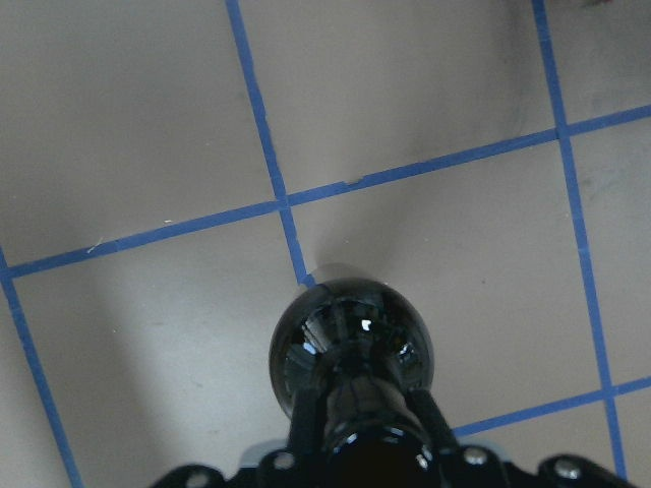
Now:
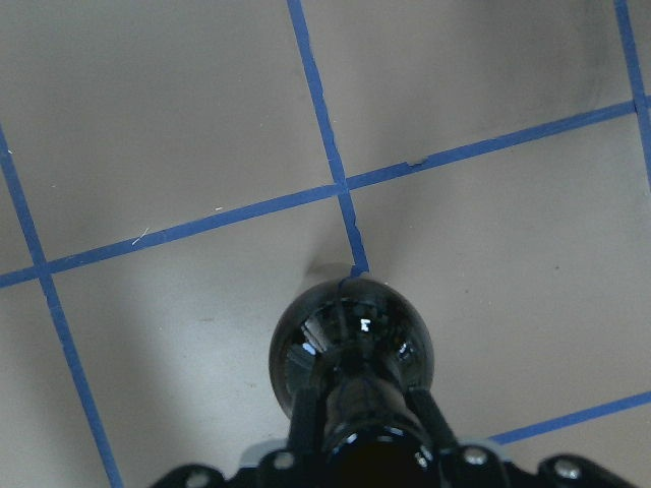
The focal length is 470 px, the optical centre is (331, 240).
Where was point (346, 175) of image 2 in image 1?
[287, 192]
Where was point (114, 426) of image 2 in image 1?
[70, 420]
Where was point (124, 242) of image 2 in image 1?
[80, 250]
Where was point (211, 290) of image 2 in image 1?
[160, 296]
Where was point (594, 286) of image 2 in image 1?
[517, 298]
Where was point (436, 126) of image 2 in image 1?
[371, 149]
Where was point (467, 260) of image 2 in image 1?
[399, 273]
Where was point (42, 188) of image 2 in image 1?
[4, 199]
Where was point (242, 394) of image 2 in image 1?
[190, 393]
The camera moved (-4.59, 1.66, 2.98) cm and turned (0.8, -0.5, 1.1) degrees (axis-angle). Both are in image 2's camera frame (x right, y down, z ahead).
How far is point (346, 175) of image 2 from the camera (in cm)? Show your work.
Match in image 1: (287, 192)
Lens distortion: small
With the camera's turn undone = (287, 192) rotated by (-0.8, 0.5, -1.1) degrees = (290, 199)
Shift in x = 290 − 346 = -56 px
Pixels from centre = 290 − 331 = -41 px
Depth = (focal length × move right − pixels from centre × move ahead) / shift = (470 × (-4.59) − (-41) × 2.98) / (-56) = (-2157.3 − (-122.18)) / (-56) = -2035.12 / (-56) = 36.3 cm
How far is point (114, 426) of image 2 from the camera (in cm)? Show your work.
Match in image 1: (70, 420)
Lens distortion: small
With the camera's turn undone = (70, 420) rotated by (-0.8, 0.5, -1.1) degrees = (77, 432)
Shift in x = 77 − 114 = -37 px
Pixels from centre = 77 − 331 = -254 px
Depth = (focal length × move right − pixels from centre × move ahead) / shift = (470 × (-4.59) − (-254) × 2.98) / (-37) = (-2157.3 − (-756.92)) / (-37) = -1400.38 / (-37) = 37.8 cm
